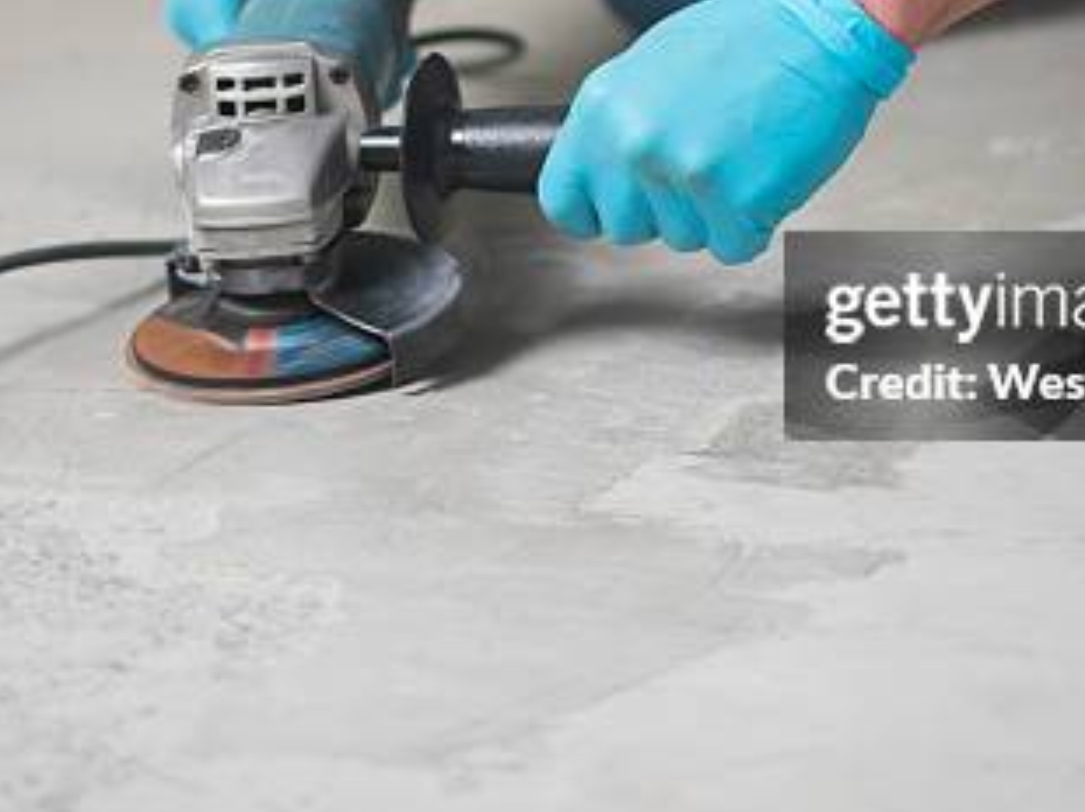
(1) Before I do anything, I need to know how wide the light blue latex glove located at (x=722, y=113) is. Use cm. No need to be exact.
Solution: Side to side, the width of the light blue latex glove located at (x=722, y=113) is about 8cm.
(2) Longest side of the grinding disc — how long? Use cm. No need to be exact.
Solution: Measured along its longest side, the grinding disc is about 13cm.
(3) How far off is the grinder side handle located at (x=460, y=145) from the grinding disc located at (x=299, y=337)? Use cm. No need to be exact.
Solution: A string stretched from the grinding disc located at (x=299, y=337) to the grinder side handle located at (x=460, y=145) would measure 10cm.
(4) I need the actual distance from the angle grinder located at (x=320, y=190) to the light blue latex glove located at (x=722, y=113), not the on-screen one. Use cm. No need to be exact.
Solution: A string stretched from the angle grinder located at (x=320, y=190) to the light blue latex glove located at (x=722, y=113) would measure 15cm.
